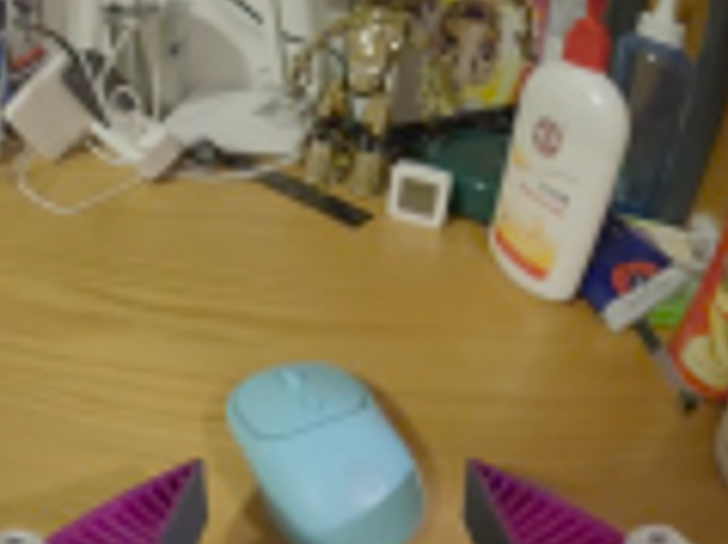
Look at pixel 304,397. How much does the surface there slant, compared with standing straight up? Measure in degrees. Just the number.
80
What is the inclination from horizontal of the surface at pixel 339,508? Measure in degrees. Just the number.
22
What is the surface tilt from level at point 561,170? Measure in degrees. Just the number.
89
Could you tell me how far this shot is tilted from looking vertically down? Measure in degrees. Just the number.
53
